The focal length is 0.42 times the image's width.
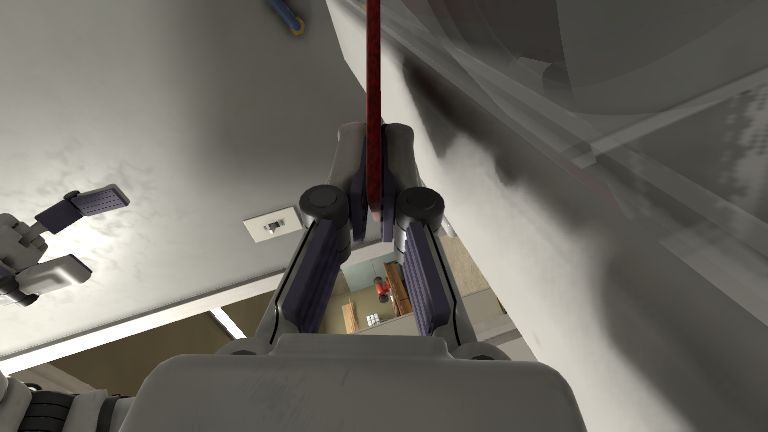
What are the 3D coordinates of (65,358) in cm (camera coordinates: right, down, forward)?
(-123.9, 55.4, 130.4)

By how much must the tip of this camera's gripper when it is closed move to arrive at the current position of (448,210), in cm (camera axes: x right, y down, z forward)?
(4.4, 1.6, 7.7)

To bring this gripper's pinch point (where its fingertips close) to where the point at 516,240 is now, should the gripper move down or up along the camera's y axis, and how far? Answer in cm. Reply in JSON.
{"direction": "down", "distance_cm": 2.8}

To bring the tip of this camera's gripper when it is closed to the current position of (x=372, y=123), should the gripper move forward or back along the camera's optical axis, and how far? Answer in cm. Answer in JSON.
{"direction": "back", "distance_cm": 3.7}

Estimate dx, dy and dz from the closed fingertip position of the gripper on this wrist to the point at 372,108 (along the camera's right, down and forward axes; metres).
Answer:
(0.000, -0.012, -0.037)

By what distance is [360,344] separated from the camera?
6.2cm

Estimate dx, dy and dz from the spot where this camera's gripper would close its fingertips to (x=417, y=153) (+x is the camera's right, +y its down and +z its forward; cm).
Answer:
(2.8, -2.5, 10.6)

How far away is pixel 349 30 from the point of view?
13.80 inches

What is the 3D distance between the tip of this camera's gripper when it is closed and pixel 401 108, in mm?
118

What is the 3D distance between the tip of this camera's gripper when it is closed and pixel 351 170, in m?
0.024

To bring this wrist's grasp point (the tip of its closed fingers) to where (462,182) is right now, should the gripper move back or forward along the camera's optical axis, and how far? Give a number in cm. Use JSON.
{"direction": "forward", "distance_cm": 2.6}

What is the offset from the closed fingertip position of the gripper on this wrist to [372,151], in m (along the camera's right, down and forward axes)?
(0.000, 0.001, -0.038)

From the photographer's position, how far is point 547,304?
117mm

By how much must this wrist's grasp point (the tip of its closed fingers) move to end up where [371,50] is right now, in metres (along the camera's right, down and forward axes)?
(0.000, -0.030, -0.036)

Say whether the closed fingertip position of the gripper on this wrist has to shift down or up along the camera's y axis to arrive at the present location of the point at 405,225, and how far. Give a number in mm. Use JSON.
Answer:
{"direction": "down", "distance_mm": 22}

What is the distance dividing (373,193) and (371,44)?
0.044 metres

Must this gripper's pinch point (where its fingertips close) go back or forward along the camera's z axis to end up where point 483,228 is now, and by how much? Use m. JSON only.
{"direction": "forward", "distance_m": 0.021}

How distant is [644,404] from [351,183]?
9.9 cm

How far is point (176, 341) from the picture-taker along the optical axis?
2008 millimetres
